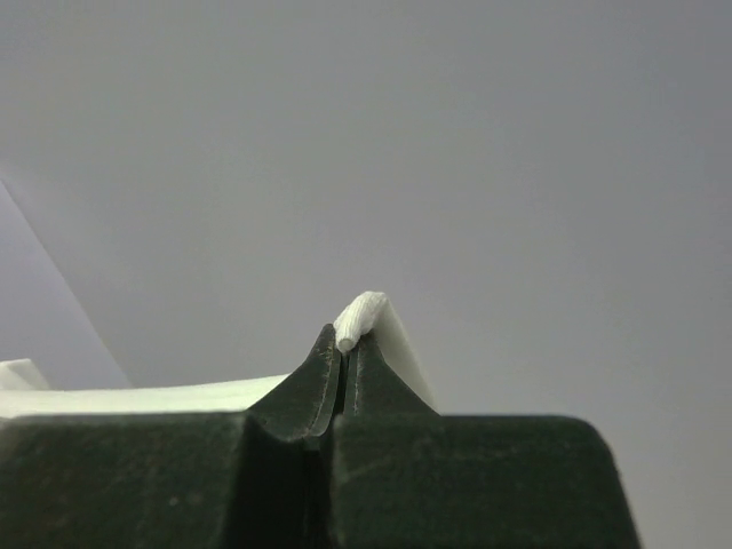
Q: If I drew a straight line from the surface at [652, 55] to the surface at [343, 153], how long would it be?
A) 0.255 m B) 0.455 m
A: A
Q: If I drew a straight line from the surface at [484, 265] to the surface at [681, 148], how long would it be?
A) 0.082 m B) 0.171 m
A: B
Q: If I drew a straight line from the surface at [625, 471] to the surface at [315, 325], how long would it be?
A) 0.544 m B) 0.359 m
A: B
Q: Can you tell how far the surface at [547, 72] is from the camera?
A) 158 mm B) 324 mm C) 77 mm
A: B
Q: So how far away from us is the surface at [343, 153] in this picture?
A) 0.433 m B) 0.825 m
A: A
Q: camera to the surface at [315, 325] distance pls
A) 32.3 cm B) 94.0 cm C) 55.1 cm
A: C
